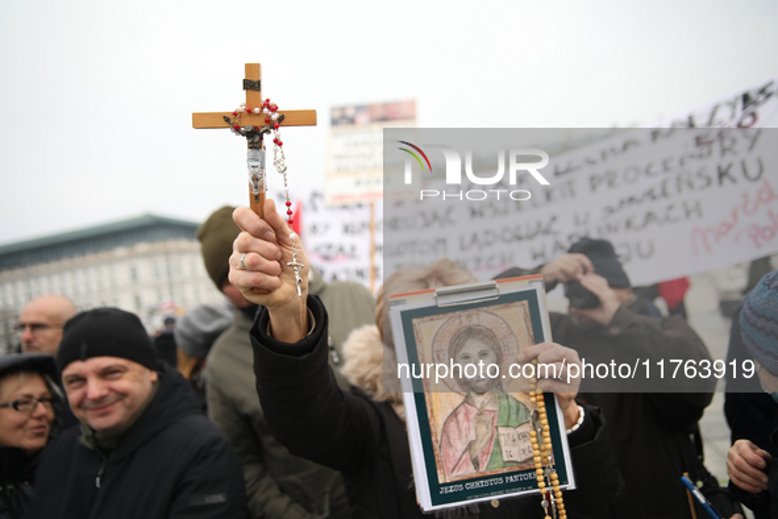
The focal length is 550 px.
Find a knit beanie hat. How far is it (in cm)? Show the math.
Pixel: (105, 337)
Edges: (62, 336), (150, 339)
Size in the image = √((150 − 62)² + (339 − 336)²) = 88 px
Physical size ≈ 18.4 cm
Distance = focal length × physical size ÷ size in the image = 550 × 18.4 ÷ 88 = 115.0 cm
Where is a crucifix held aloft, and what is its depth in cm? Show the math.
Pixel: (256, 132)
Edges: (248, 63), (298, 295)
Size in the image = √((298 − 248)² + (295 − 63)²) = 237 px
Physical size ≈ 30.5 cm
Distance = focal length × physical size ÷ size in the image = 550 × 30.5 ÷ 237 = 70.8 cm
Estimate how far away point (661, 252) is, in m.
0.93
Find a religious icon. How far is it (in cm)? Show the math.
Pixel: (477, 391)
Edges: (458, 286), (492, 499)
Size in the image = √((492 − 458)² + (499 − 286)²) = 216 px
Physical size ≈ 29.2 cm
Distance = focal length × physical size ÷ size in the image = 550 × 29.2 ÷ 216 = 74.4 cm
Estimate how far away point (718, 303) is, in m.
0.95
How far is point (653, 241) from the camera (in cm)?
93.0
